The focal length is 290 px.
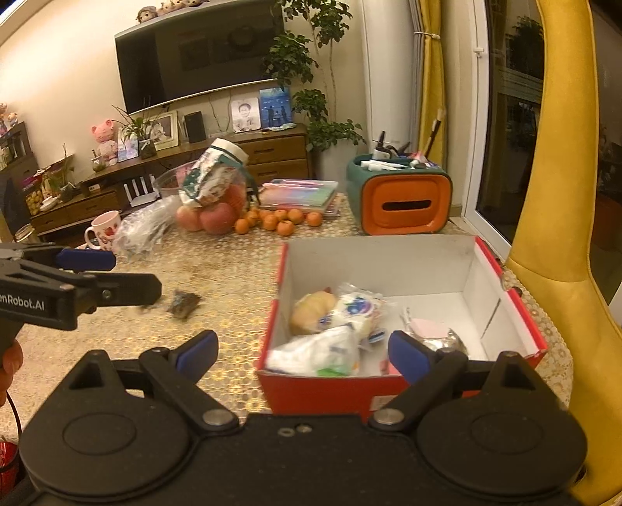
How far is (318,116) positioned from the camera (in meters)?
1.645

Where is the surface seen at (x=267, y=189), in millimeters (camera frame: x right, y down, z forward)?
(-95, -191, 700)

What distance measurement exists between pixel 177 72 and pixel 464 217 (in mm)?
2061

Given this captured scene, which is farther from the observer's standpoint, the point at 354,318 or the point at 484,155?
the point at 484,155

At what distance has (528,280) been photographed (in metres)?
0.427

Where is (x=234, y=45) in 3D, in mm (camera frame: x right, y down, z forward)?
(-448, -1399, 1404)

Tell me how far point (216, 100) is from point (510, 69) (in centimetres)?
188.6

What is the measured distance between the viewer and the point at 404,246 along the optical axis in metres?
0.376

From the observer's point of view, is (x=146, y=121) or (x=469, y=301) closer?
(x=469, y=301)

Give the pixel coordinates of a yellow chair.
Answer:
(559,217)

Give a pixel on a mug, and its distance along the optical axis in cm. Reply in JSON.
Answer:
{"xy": [103, 233], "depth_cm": 59.1}

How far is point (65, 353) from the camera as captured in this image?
1.217ft

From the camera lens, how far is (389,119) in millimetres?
1446

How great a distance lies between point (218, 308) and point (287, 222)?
0.801 feet

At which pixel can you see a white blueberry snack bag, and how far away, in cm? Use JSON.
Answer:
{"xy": [355, 311], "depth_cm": 33.0}

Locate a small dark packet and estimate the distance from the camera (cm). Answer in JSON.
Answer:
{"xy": [184, 304], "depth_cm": 43.2}

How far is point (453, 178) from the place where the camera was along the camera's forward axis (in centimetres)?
146.9

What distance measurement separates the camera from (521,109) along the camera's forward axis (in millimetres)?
1176

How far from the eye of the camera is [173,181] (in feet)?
2.109

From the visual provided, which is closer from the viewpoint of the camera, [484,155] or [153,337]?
[153,337]

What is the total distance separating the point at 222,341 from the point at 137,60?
2.081 metres

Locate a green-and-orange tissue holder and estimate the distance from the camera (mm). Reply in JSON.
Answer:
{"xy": [400, 198], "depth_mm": 491}

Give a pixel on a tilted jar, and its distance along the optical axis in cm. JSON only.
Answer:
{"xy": [211, 177], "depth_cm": 58.4}
